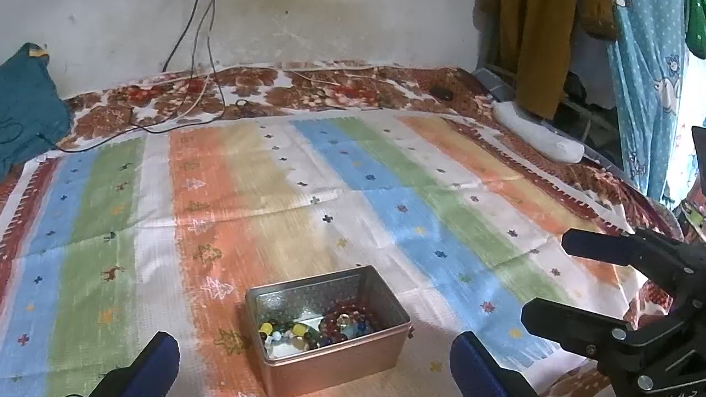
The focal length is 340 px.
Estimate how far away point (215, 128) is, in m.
0.789
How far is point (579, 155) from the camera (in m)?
0.833
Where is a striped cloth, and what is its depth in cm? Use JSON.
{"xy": [253, 220], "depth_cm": 52.0}
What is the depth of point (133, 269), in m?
0.412
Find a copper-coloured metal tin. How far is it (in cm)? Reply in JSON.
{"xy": [334, 363], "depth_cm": 29.1}
